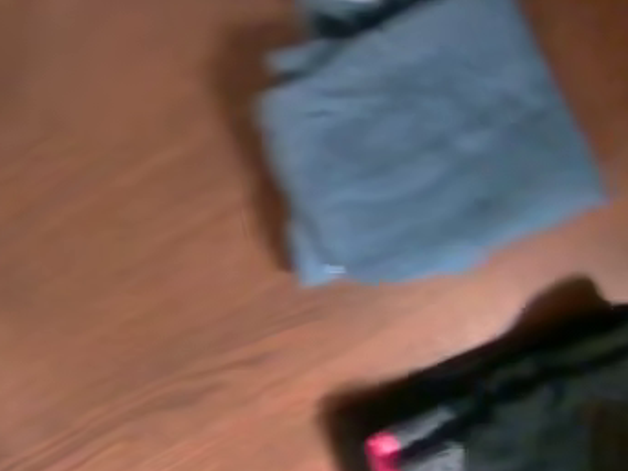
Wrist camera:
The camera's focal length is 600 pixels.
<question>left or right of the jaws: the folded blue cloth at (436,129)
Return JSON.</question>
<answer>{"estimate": "right"}</answer>
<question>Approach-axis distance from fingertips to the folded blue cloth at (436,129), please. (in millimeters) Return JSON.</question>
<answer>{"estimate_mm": 237}</answer>
